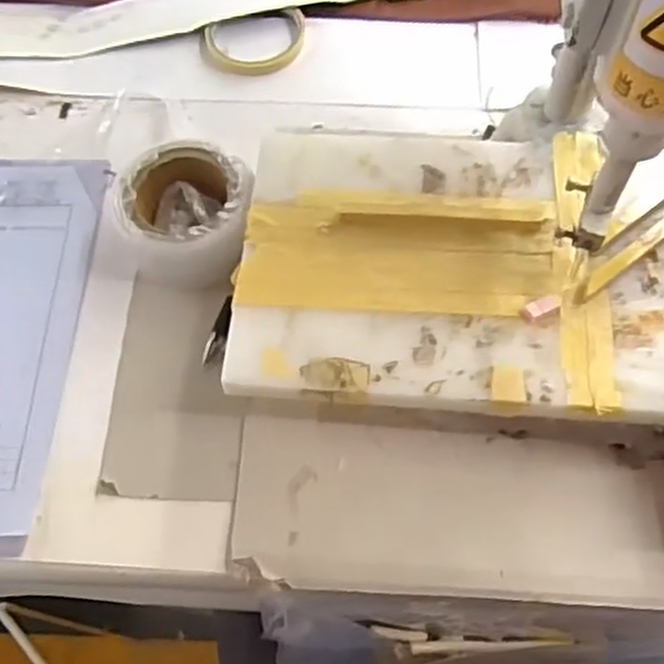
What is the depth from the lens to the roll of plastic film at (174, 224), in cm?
53.9
